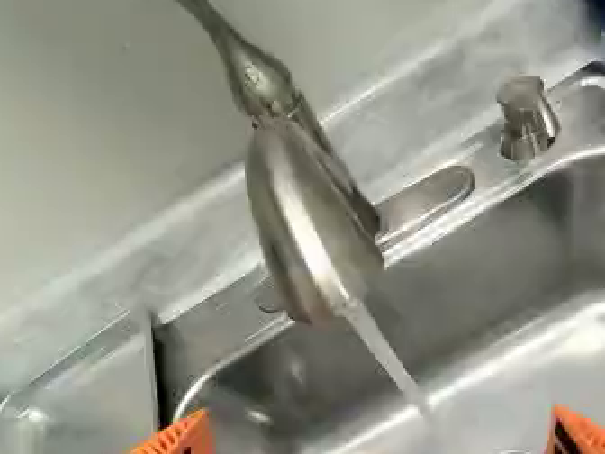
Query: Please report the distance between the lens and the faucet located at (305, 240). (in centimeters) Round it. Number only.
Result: 19
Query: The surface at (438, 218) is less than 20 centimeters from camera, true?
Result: No
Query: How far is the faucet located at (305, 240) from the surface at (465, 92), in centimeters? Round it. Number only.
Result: 37
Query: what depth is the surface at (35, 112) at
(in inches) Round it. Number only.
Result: 17
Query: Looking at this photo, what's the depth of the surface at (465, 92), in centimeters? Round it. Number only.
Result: 48
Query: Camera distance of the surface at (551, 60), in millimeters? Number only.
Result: 472
